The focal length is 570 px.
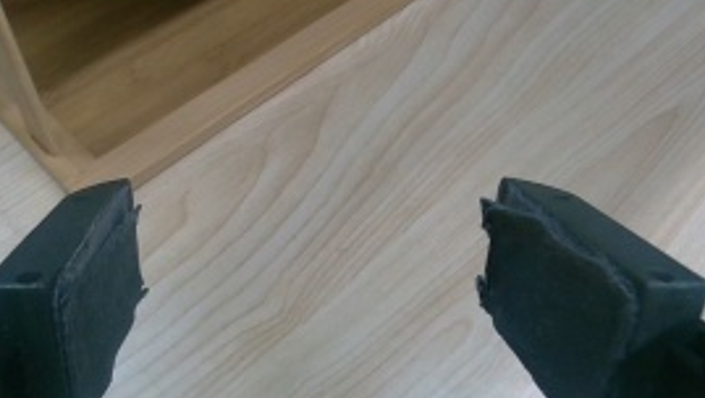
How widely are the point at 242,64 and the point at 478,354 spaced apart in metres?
0.19

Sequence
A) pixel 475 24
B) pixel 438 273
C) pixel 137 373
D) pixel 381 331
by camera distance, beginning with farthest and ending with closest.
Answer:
pixel 475 24 > pixel 438 273 > pixel 381 331 > pixel 137 373

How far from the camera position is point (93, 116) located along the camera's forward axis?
0.27m

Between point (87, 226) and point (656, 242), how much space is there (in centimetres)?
27.9

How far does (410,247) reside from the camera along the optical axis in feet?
0.88

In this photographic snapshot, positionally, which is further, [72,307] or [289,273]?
[289,273]

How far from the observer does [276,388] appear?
0.22 meters

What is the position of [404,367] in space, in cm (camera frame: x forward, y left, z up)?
(23.3, -2.1, -6.9)

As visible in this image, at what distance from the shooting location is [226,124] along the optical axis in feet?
0.95

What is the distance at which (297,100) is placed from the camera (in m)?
0.31

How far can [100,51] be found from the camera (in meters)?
0.30

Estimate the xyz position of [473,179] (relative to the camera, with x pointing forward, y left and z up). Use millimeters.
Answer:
(296, -59, 9)

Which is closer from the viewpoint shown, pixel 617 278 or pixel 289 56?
pixel 617 278

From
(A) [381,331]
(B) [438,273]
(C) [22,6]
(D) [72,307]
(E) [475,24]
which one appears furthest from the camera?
(E) [475,24]

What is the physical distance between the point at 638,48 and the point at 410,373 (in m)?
0.26

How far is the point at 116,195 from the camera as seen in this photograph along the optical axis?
0.309 feet

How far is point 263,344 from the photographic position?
0.23 meters

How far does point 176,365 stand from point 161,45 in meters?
0.18

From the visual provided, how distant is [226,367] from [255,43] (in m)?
0.18

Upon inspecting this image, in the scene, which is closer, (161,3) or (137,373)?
(137,373)

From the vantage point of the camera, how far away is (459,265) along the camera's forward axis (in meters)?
0.27

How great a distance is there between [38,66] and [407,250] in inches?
8.47

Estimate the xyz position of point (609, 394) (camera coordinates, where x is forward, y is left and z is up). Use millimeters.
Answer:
(81, -34, -27)
